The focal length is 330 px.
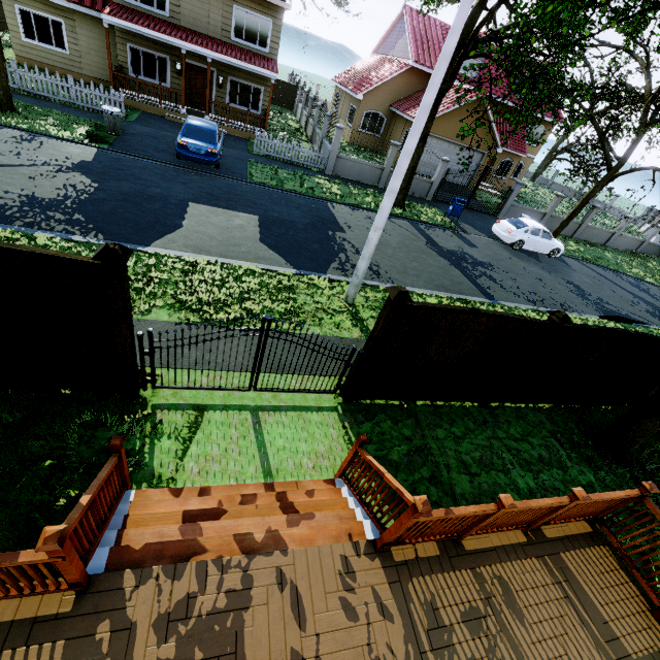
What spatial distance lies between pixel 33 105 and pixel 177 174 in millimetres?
7196

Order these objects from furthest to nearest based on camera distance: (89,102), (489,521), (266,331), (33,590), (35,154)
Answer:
(89,102), (35,154), (266,331), (489,521), (33,590)

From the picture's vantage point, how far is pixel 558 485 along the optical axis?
626cm

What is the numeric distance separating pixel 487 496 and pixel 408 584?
270 cm

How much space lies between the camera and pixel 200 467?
4.66 m

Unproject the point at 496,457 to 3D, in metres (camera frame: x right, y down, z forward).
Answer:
(3.21, 2.45, 6.36)

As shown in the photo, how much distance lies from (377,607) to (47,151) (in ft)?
51.1

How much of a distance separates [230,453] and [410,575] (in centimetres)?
285

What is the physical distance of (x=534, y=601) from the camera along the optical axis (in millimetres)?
3818

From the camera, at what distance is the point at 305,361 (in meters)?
6.97

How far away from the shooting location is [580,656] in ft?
11.6

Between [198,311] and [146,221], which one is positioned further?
[146,221]

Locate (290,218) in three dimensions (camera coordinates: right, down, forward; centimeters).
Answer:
(-154, -434, 1279)

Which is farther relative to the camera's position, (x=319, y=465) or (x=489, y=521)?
(x=319, y=465)

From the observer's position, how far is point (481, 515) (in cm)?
365

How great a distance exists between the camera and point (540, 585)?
3.98 m

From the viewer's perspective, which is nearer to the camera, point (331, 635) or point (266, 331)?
point (331, 635)

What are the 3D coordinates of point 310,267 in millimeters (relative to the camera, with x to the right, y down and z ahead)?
(-599, -1959, 10359)

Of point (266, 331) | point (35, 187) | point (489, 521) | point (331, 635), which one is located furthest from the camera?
point (35, 187)

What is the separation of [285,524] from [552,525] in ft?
12.4

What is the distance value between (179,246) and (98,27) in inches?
685

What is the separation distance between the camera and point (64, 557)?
2.28 metres

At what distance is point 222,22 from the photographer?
17141 millimetres
